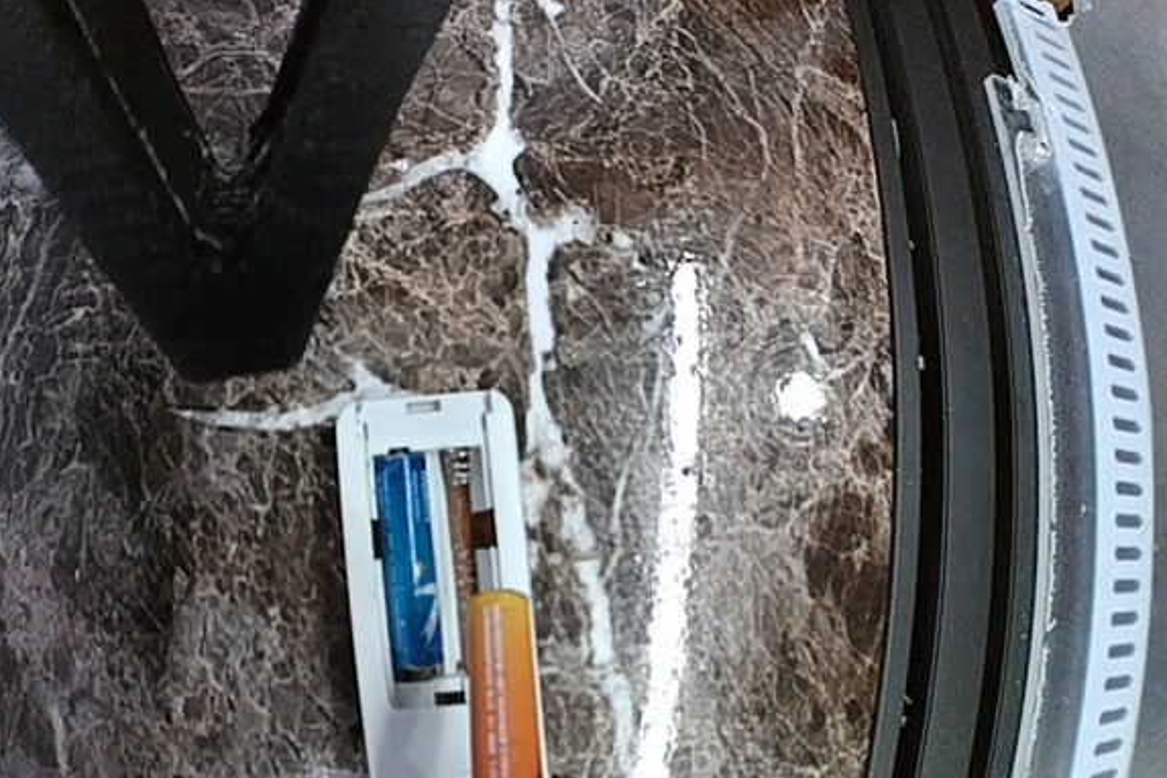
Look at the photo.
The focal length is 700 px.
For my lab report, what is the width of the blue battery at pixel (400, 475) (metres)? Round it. 0.01m
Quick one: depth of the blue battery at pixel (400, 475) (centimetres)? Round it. 14cm
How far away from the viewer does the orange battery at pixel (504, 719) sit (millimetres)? 93mm
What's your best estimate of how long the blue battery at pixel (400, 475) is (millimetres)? 44mm
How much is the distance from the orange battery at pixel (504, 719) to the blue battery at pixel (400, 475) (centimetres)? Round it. 6cm
